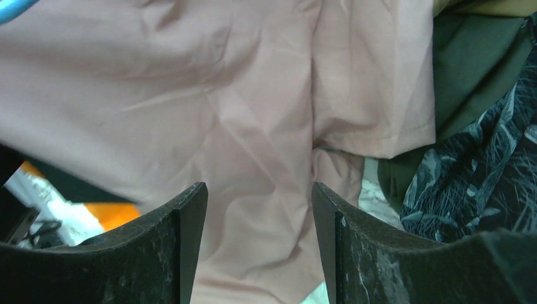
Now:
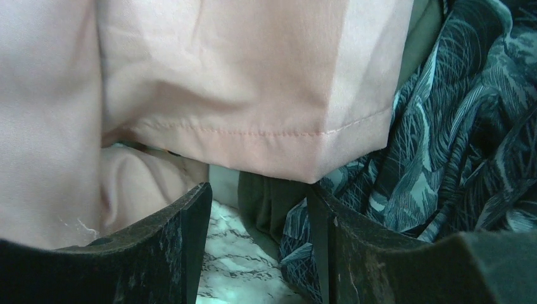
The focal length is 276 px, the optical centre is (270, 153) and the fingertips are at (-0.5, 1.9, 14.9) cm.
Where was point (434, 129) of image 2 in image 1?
[519, 141]
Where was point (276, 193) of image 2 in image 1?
[398, 173]
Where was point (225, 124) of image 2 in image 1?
[364, 135]
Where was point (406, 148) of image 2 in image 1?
[492, 154]
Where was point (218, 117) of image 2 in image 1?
[361, 132]
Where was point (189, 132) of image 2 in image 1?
[349, 140]
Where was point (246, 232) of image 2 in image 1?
[385, 199]
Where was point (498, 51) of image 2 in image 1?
out of view
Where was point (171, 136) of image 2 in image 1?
[342, 142]
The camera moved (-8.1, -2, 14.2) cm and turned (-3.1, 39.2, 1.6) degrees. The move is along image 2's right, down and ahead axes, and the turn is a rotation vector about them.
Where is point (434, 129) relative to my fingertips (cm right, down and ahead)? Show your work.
Same point in image 1: (519, 141)
Lens distortion: small
Corrected for the turn = (519, 141) rotated by (3.1, -39.2, -1.6) degrees = (284, 128)
Disparity in x = 284 - 434 = -150 px
Pixels from centre = 284 - 270 = 14 px
Depth = (focal length × move right - pixels from centre × move ahead) / disparity = (276 × (-8.1) - 14 × 14.2) / (-150) = (-2235.6 - 198.8) / (-150) = -2434.4 / (-150) = 16.2 cm
Right of the camera = (x - centre x) × depth / focal length = (434 - 270) × 16.2 / 276 = 9.6 cm
Down from the camera = (y - centre y) × depth / focal length = (129 - 153) × 16.2 / 276 = -1.4 cm
From the fingertips = (right, down, depth) - fingertips = (9.6, -1.4, 16.2) - (-0.5, 1.9, 14.9) = (10.1, -3.3, 1.3) cm
Between the fingers? no
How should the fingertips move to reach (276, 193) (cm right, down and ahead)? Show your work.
Same point in image 1: (398, 173)
Lens distortion: small
Corrected for the turn = (398, 173) rotated by (3.1, -39.2, -1.6) degrees = (200, 156)
Disparity in x = 200 - 276 = -76 px
Pixels from centre = 200 - 270 = -70 px
Depth = (focal length × move right - pixels from centre × move ahead) / disparity = (276 × (-8.1) - (-70) × 14.2) / (-76) = (-2235.6 - (-994)) / (-76) = -1241.6 / (-76) = 16.3 cm
Right of the camera = (x - centre x) × depth / focal length = (276 - 270) × 16.3 / 276 = 0.4 cm
Down from the camera = (y - centre y) × depth / focal length = (193 - 153) × 16.3 / 276 = 2.4 cm
From the fingertips = (right, down, depth) - fingertips = (0.4, 2.4, 16.3) - (-0.5, 1.9, 14.9) = (0.9, 0.5, 1.4) cm
Between the fingers? maybe
